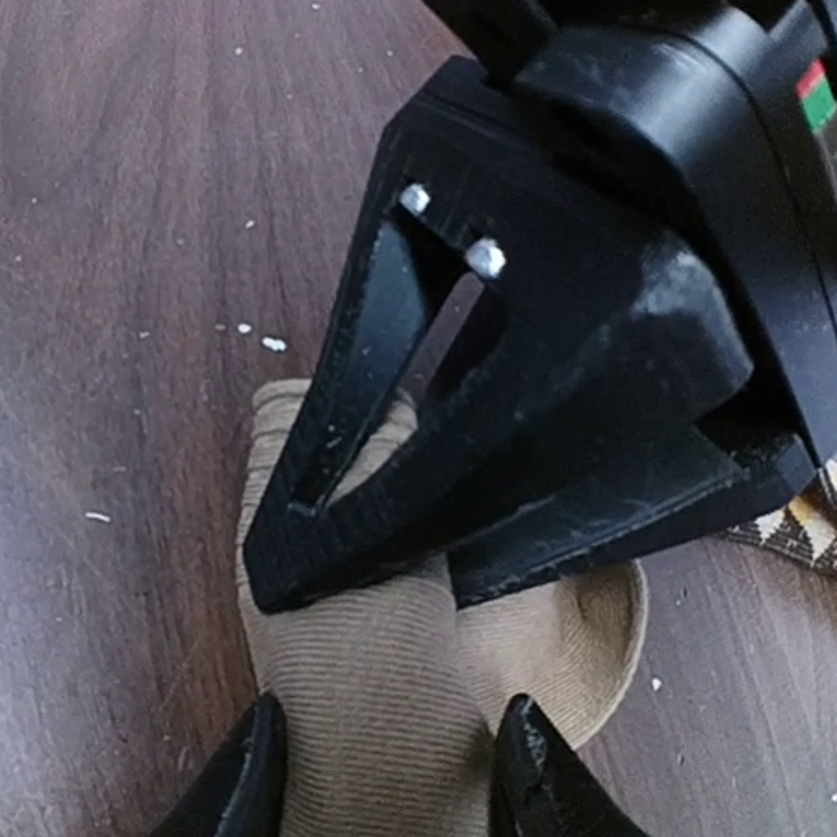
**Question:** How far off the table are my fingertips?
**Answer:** About 1.5 cm.

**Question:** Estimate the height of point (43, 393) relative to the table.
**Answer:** About 0.0 cm.

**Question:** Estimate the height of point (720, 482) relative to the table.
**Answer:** About 6.6 cm.

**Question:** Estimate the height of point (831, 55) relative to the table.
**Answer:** About 10.8 cm.

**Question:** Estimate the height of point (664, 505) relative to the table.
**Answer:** About 5.9 cm.

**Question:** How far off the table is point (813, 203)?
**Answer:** About 9.8 cm.

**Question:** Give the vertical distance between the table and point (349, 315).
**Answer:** About 4.0 cm.

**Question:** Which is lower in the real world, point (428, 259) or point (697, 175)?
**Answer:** Point (428, 259).

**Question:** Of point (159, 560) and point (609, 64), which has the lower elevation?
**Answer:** Point (159, 560).

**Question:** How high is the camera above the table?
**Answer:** About 11.2 cm.

